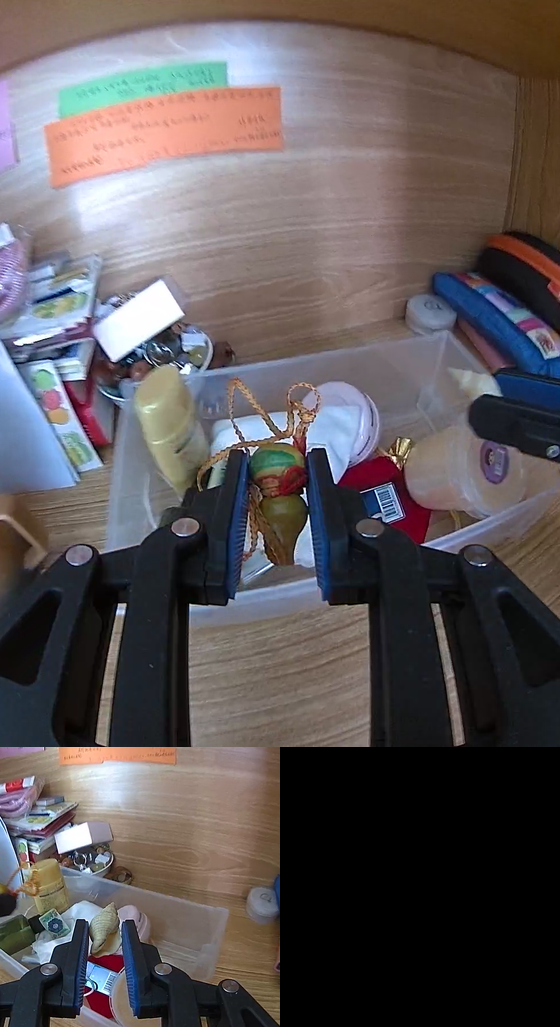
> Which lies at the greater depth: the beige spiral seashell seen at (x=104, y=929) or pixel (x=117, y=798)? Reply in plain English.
Looks like pixel (x=117, y=798).
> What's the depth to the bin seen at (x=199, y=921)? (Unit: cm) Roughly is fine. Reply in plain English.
Looks like 26cm.
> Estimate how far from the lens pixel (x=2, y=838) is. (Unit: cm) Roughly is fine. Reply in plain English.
Pixel (x=2, y=838) sits about 31cm away.
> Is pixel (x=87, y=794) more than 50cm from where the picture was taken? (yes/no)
no
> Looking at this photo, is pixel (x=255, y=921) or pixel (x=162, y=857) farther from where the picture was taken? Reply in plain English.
Pixel (x=162, y=857) is deeper.
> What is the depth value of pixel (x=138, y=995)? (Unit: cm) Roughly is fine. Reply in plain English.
I'd estimate 7cm.
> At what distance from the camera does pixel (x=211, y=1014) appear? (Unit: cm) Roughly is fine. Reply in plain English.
It's roughly 7cm from the lens.
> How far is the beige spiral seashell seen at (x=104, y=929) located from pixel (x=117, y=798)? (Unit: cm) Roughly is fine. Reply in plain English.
roughly 29cm
